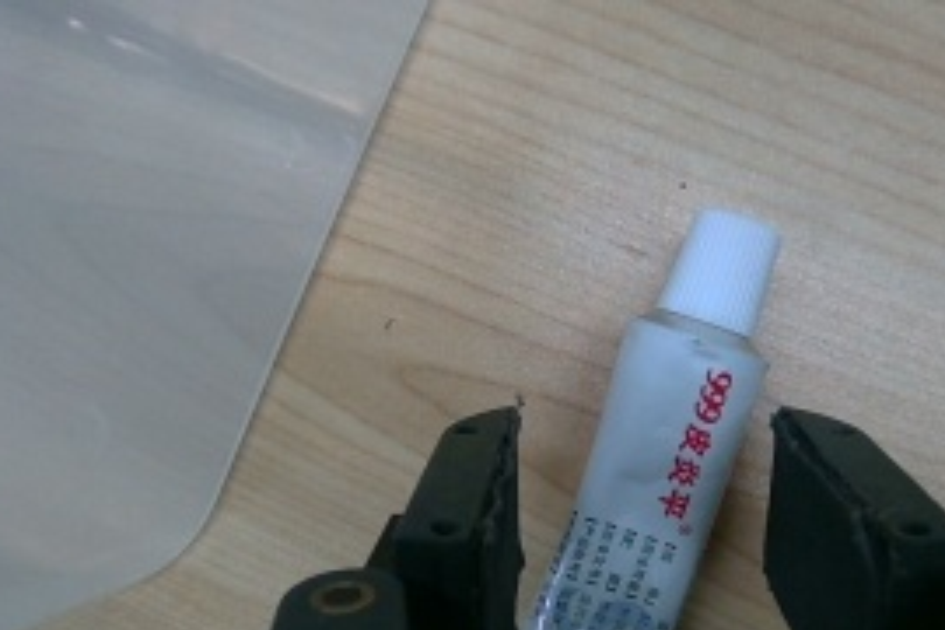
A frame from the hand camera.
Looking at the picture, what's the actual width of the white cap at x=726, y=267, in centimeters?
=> 1.3 cm
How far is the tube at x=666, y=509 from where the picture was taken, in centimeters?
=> 10.9 cm
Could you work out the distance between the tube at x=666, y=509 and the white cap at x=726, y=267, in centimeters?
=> 3.7 cm
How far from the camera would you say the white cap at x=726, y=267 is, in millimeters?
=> 113 mm
